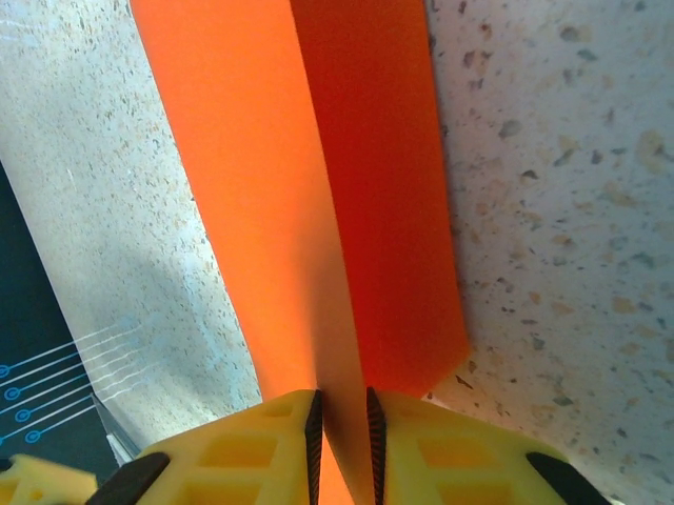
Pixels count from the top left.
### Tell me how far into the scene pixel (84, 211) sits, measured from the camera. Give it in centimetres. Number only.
29.0

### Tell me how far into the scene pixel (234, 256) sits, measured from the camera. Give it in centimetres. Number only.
12.6

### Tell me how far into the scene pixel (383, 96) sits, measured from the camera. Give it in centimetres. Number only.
6.8

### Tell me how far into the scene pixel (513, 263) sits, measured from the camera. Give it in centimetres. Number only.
7.4

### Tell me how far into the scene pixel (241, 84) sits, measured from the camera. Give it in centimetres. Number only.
8.3

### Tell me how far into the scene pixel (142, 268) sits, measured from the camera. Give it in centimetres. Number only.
23.5

